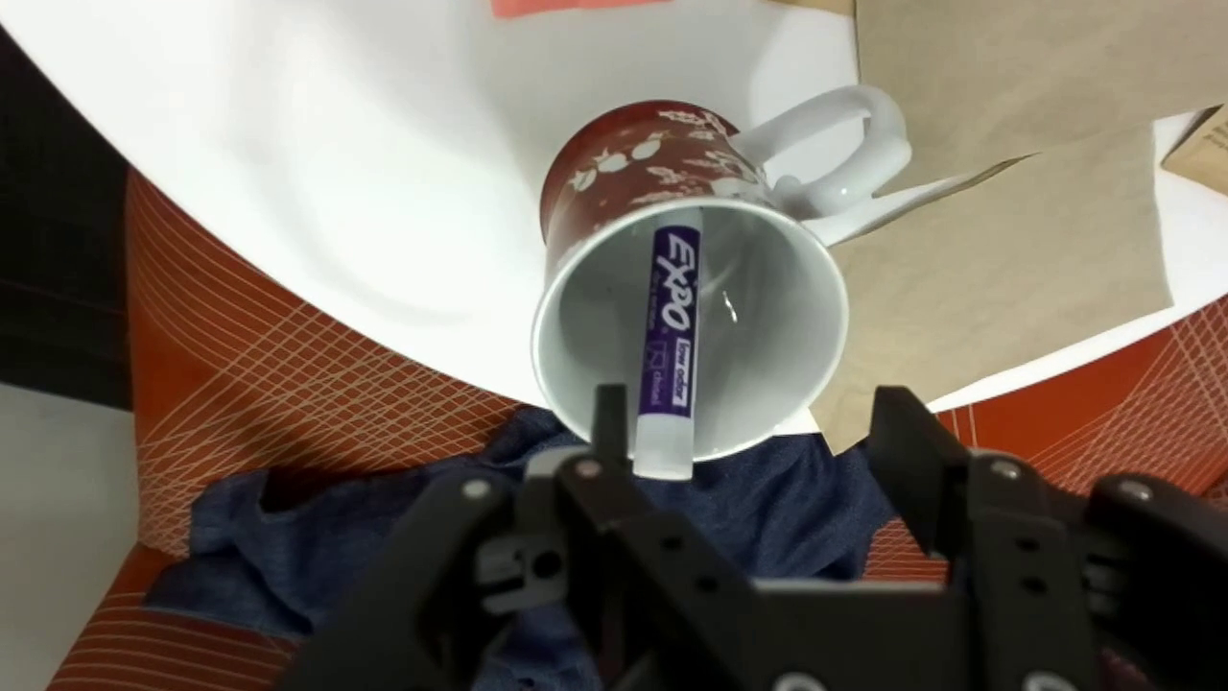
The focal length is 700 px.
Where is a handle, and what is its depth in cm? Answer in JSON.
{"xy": [820, 198], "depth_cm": 19.2}
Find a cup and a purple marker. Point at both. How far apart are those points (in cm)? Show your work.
Cup: at (658, 159), depth ≈ 20.6 cm
Purple marker: at (667, 368), depth ≈ 21.1 cm
Offset in the image plane ≈ 6.1 cm
Depth offset = 21.1 - 20.6 = 0.5 cm
Straight-line distance = sqrt(offset in the image plane^2 + depth offset^2) = sqrt(6.1^2 + 0.5^2) = 6.1 cm
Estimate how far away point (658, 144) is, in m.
0.217
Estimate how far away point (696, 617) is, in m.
0.081
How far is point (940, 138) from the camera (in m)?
0.269
